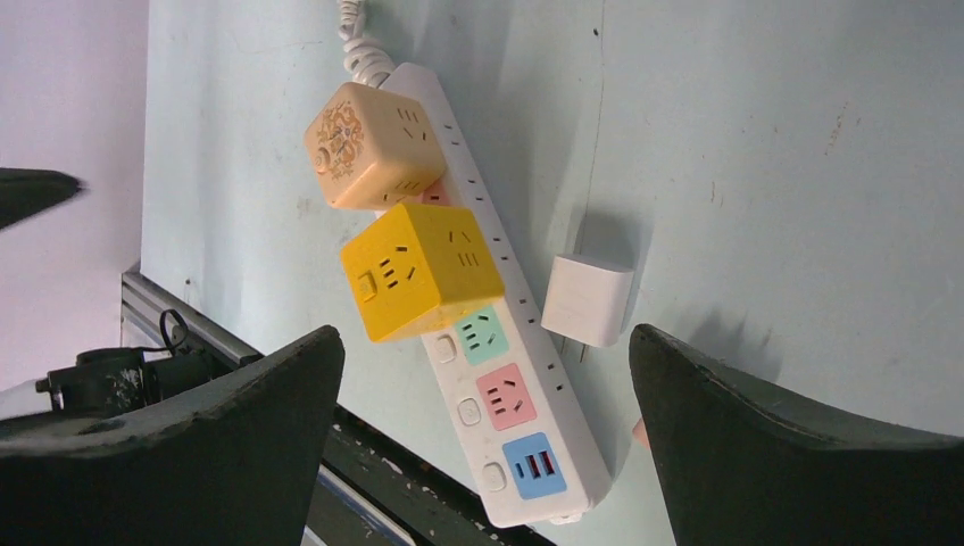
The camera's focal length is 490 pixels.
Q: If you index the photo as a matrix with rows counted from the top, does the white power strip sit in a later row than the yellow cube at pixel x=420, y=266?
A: yes
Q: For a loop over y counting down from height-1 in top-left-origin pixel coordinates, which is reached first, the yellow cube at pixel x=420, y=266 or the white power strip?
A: the white power strip
